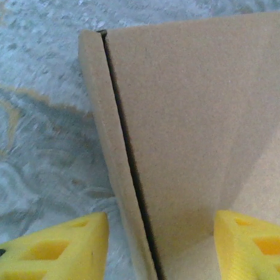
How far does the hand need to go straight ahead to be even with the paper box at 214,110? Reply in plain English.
I'd say 25mm.
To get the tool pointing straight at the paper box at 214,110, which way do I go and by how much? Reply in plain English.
Move 22mm to the right and 38mm up.
